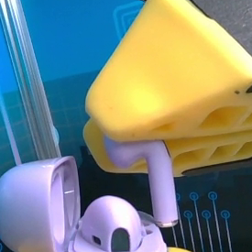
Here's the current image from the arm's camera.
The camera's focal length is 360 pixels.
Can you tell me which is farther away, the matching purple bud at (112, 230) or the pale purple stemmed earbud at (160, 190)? the pale purple stemmed earbud
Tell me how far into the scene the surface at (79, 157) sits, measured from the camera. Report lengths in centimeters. approx. 78.5 cm
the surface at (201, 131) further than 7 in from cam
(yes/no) no
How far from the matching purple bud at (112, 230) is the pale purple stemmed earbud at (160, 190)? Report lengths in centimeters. approx. 2.5 cm
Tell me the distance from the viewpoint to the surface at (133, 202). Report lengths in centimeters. approx. 75.9 cm
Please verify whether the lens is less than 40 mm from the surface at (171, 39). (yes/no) no
